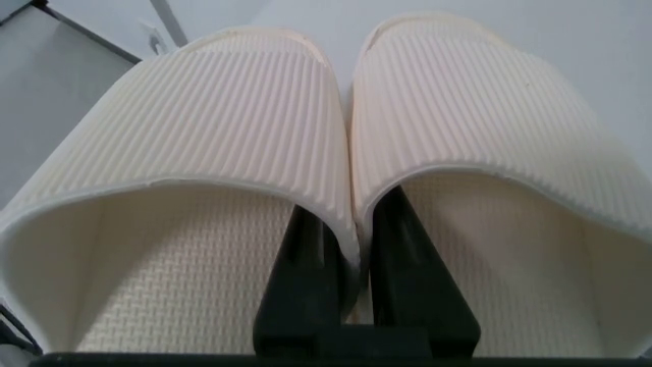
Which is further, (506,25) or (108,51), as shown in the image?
(108,51)

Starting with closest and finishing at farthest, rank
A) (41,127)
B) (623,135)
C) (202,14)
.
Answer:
(623,135) → (202,14) → (41,127)

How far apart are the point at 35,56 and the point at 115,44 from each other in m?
0.47

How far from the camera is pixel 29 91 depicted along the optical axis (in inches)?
59.55

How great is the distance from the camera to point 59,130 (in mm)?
1414

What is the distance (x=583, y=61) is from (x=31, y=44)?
218.1cm

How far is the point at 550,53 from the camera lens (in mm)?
286

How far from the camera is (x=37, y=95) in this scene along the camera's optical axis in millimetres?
1500

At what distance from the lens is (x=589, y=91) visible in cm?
26.7

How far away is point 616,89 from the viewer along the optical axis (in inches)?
10.49

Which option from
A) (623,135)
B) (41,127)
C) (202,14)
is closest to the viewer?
(623,135)

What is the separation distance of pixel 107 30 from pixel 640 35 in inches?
66.22

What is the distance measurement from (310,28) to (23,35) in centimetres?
203.9

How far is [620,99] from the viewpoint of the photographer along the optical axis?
0.26 m

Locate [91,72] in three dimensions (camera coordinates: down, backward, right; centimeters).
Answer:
(-49.9, -151.8, -106.7)

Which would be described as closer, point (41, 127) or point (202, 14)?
point (202, 14)

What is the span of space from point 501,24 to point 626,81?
0.11m

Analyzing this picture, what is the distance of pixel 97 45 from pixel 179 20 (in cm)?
92.8

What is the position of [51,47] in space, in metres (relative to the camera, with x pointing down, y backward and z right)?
(-0.644, -1.588, -1.306)

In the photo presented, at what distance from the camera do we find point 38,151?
139.6 centimetres

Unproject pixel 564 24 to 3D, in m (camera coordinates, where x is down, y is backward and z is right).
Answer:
(-0.142, -0.299, 0.219)

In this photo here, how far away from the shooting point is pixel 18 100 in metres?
1.50
